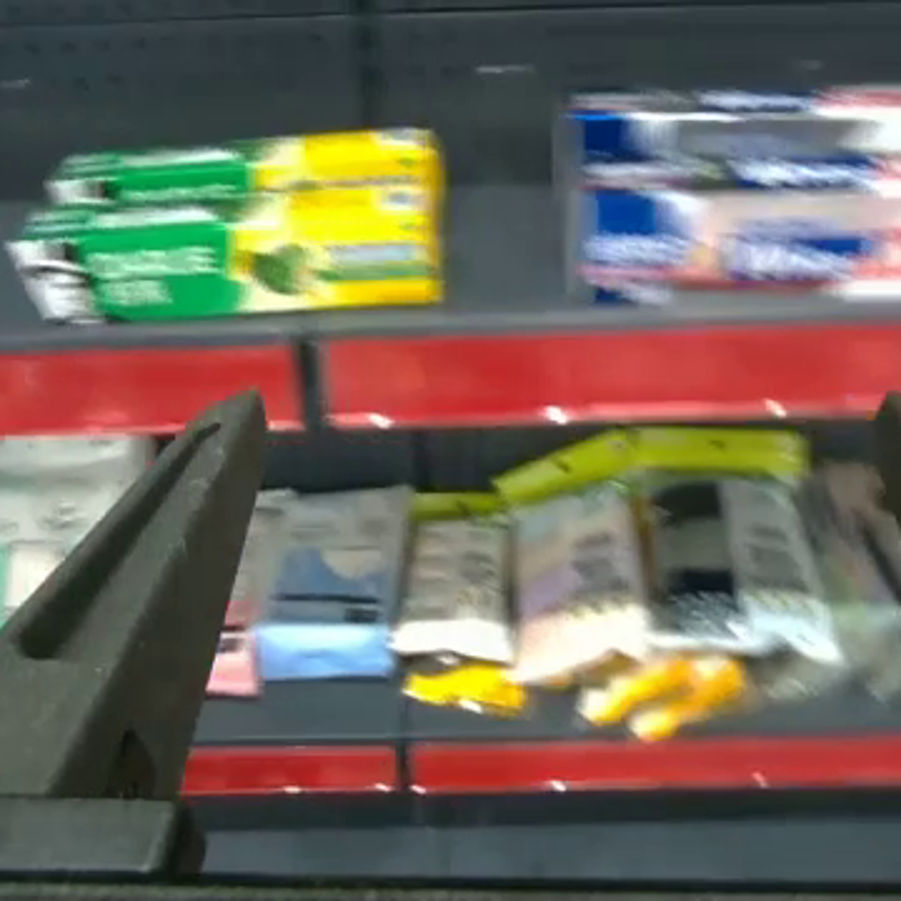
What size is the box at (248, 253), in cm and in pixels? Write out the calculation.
Real span ≈ 18.9 cm
Opposite edges: (19, 267), (437, 243)
Span in pixels = √((437 − 19)² + (267 − 243)²) = 419 px
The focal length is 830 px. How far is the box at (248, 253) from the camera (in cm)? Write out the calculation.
Depth = focal length × real span / span in pixels = 830 × 18.9 / 419 = 37.4 cm
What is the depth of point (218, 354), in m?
0.380
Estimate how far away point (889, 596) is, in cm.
68.3
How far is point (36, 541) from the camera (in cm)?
69.7
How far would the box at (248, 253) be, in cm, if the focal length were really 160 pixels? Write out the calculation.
Depth = focal length × real span / span in pixels = 160 × 18.9 / 419 = 7.2 cm
